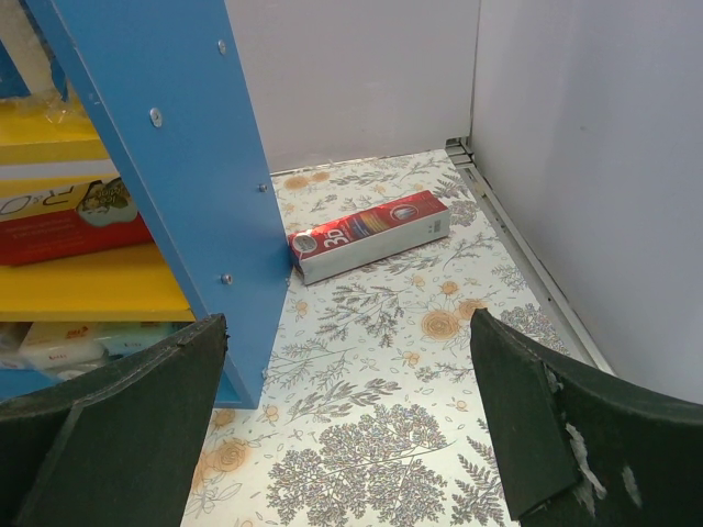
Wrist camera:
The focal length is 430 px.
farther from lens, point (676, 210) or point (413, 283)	Point (413, 283).
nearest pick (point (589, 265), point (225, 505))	Point (225, 505).
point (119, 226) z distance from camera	36 centimetres.
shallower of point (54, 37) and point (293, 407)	Point (54, 37).
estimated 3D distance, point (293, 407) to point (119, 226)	22 centimetres.
